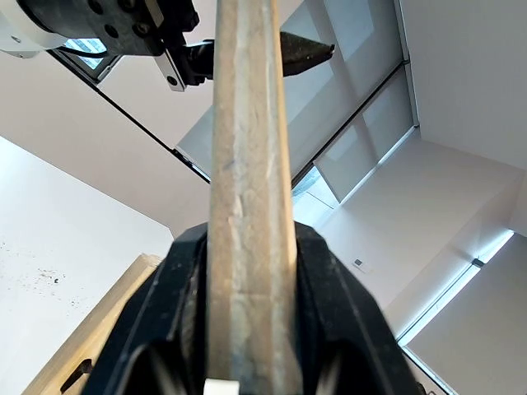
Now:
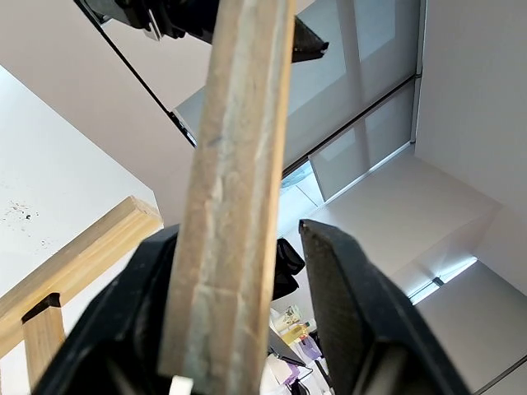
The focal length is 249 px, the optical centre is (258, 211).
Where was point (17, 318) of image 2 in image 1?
[56, 391]
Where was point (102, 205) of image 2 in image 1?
[123, 253]
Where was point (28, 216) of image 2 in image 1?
[56, 280]
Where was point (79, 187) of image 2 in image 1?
[99, 240]
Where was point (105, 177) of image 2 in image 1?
[122, 225]
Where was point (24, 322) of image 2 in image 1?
[63, 392]
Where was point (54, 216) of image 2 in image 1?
[80, 274]
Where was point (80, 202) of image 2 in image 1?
[102, 255]
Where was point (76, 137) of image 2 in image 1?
[90, 194]
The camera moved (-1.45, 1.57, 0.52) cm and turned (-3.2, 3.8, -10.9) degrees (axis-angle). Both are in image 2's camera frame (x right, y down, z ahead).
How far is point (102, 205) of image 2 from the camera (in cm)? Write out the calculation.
In image 1: (123, 253)
Lens distortion: small
With the camera's turn undone = (123, 253) rotated by (3.2, -3.8, 10.9) degrees = (97, 212)
Parallax in y = 212 − 205 = 7 px, too small to triangulate
Depth ≈ 58.3 cm
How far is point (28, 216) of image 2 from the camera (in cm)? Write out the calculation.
In image 1: (56, 280)
Lens distortion: small
With the camera's turn undone = (56, 280) rotated by (3.2, -3.8, 10.9) degrees = (20, 226)
Parallax in y = 226 − 216 = 10 px
Pixels from centre = 226 − 211 = 15 px
Depth = (focal length × move down − pixels from centre × move ahead) / parallax = (249 × 1.57 − 15 × 0.52) / 10 = (390.93 − 7.8) / 10 = 383.13 / 10 = 38.3 cm
